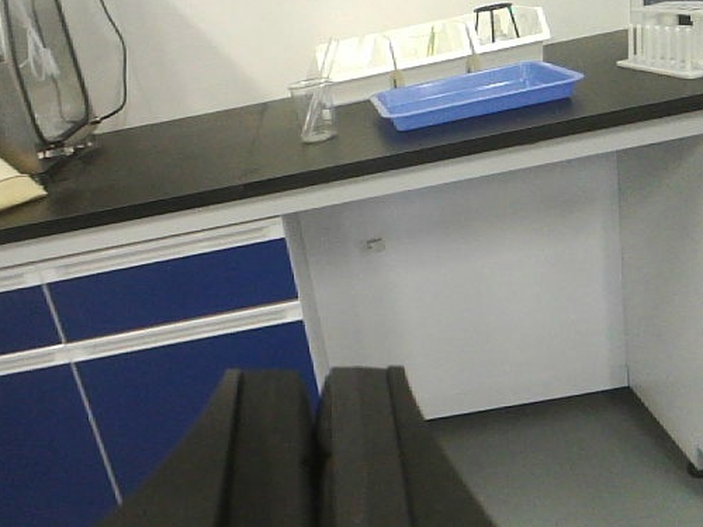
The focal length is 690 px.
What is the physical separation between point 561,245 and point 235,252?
74.8 cm

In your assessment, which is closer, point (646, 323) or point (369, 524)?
point (369, 524)

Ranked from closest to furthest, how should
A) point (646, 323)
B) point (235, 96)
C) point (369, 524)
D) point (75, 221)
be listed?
point (369, 524), point (75, 221), point (646, 323), point (235, 96)

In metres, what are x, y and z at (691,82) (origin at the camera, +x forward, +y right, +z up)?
(1.069, 0.512, 0.275)

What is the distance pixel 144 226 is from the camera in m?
1.029

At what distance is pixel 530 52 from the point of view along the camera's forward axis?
1.412m

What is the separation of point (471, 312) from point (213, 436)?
1.460m

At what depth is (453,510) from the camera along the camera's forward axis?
79 mm

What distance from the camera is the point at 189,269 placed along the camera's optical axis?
1069mm

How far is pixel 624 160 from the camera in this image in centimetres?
137.3

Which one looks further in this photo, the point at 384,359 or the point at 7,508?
the point at 384,359

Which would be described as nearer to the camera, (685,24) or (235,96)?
(685,24)

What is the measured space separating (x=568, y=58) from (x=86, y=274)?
103.5 centimetres

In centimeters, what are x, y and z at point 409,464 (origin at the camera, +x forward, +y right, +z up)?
(8.7, 0.7, -2.5)

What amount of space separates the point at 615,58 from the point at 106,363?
108.7 cm

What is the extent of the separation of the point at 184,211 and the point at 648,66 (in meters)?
0.814

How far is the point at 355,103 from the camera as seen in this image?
1.426 meters

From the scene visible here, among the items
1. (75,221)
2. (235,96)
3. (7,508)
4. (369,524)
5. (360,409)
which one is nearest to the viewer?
(369,524)

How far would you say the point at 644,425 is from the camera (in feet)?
4.983

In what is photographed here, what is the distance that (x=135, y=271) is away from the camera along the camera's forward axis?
1064 mm

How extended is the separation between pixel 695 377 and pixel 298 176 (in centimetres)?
80.7

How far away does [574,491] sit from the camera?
137.8 cm

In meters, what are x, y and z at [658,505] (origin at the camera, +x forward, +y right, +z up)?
(1.314, 0.559, -0.441)
